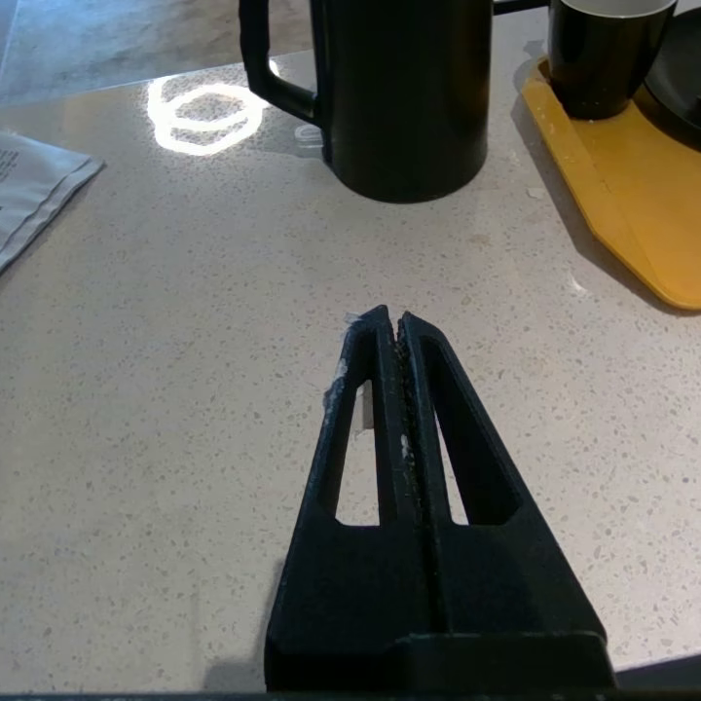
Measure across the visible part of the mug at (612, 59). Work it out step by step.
Physical span ≈ 8.0 cm
Edges: (548, 59), (653, 59)
Span in the image = 653 − 548 = 105 px
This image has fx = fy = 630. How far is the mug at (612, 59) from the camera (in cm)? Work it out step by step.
Distance = focal length × physical span ÷ span in the image = 630 × 8.0 ÷ 105 = 48.0 cm
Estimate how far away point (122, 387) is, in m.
0.45
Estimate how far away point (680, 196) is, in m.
0.48
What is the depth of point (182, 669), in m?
0.35
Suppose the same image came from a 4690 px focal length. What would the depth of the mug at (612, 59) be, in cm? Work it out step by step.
Distance = focal length × physical span ÷ span in the image = 4690 × 8.0 ÷ 105 = 357.3 cm
